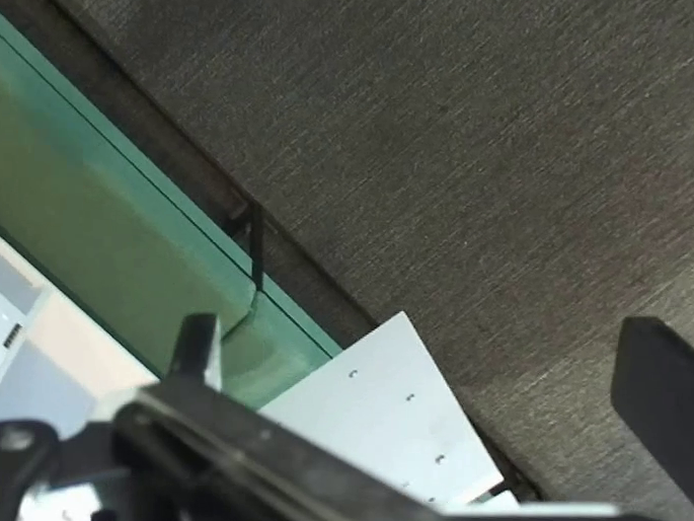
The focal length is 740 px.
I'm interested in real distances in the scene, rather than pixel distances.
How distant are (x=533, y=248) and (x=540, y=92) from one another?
27.1 cm

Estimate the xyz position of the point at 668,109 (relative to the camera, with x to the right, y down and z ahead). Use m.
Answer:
(0.521, -0.247, 1.263)

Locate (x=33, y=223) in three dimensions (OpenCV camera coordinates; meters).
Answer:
(-0.318, -0.037, 0.729)

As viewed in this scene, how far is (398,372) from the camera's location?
0.73m

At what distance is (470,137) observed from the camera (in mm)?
1242

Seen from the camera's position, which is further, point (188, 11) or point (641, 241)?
point (641, 241)

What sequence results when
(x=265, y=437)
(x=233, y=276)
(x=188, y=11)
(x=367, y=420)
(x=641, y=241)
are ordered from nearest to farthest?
(x=265, y=437) < (x=367, y=420) < (x=233, y=276) < (x=188, y=11) < (x=641, y=241)

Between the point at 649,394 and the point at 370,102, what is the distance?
3.550ft

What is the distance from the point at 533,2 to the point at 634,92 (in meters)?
0.23

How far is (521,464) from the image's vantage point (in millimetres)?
1492

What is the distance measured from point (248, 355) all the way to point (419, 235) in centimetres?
54.7

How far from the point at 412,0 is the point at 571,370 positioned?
735 millimetres

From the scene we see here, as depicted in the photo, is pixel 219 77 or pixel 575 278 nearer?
pixel 219 77

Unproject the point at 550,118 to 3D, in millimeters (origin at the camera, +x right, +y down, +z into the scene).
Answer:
(330, -234, 1246)

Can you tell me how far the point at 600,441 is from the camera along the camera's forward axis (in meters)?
1.49

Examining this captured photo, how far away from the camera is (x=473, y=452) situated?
1.904 feet

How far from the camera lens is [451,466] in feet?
1.91

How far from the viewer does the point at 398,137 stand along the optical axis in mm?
1228

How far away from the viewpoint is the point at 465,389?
141.7cm

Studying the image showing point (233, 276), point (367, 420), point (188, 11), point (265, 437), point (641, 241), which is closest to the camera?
point (265, 437)

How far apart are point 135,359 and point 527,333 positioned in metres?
0.82

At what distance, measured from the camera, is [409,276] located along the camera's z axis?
1.32m

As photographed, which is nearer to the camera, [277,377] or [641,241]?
[277,377]
